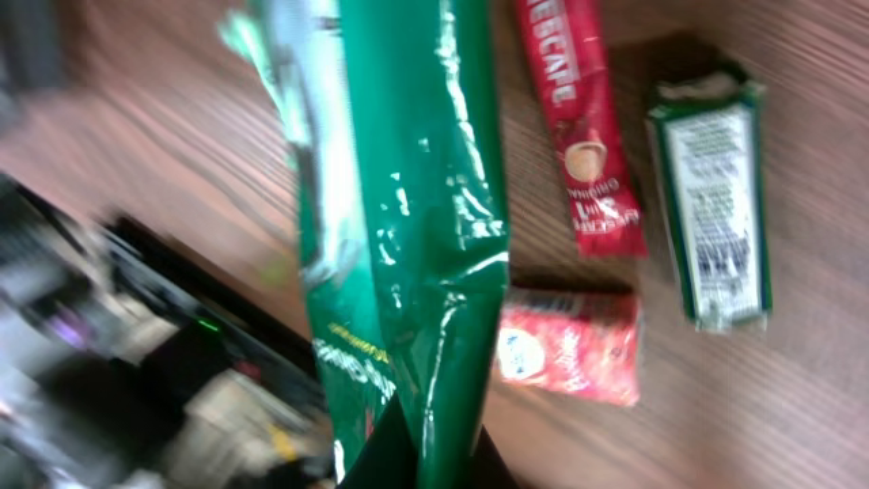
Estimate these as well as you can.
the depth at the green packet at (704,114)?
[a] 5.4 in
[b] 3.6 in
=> [a]
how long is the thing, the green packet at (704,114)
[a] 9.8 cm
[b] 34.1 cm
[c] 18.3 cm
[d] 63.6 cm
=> [a]
